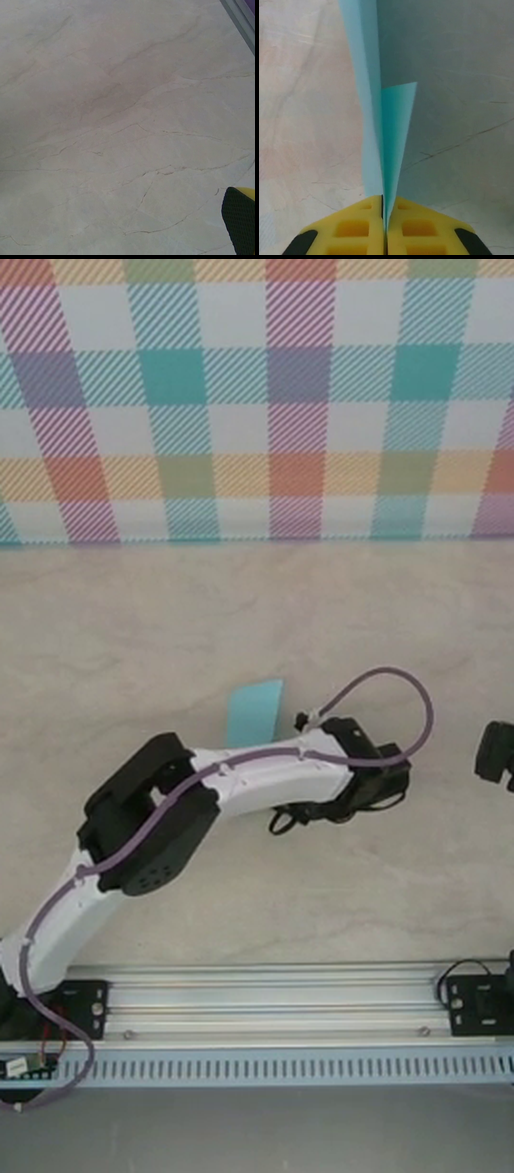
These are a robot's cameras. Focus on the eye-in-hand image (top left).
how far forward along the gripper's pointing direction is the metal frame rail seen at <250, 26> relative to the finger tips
34.3 centimeters along the approach axis.

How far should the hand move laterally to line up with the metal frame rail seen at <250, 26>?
24.1 centimeters right.

